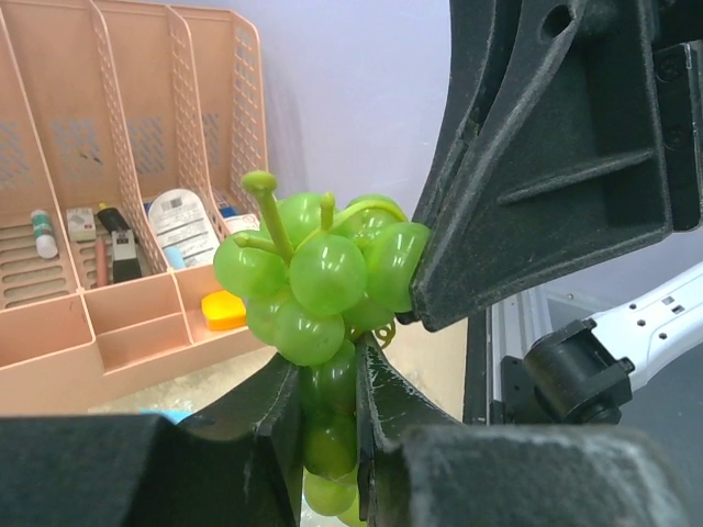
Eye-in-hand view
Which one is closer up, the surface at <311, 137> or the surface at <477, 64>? It's the surface at <477, 64>.
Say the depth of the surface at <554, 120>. Looks like 11.4 centimetres.
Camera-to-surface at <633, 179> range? It's 12.1 centimetres away.
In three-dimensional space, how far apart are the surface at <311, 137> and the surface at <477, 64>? It's about 54.0 centimetres.
